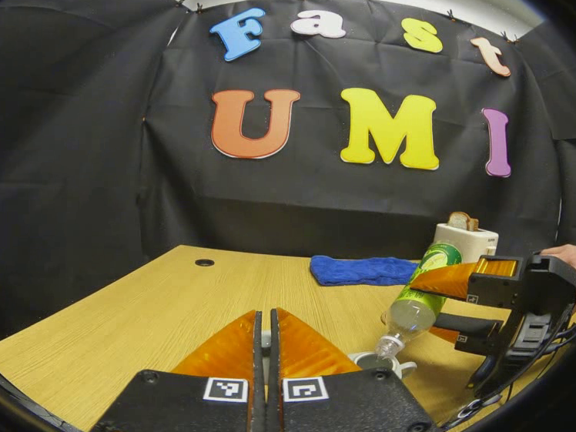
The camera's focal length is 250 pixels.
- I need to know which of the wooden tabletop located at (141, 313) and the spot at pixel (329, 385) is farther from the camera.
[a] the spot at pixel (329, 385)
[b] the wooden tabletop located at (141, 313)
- b
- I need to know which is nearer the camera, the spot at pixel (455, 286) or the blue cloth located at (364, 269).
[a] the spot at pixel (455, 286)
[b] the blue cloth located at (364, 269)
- a
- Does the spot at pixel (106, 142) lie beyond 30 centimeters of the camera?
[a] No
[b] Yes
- b
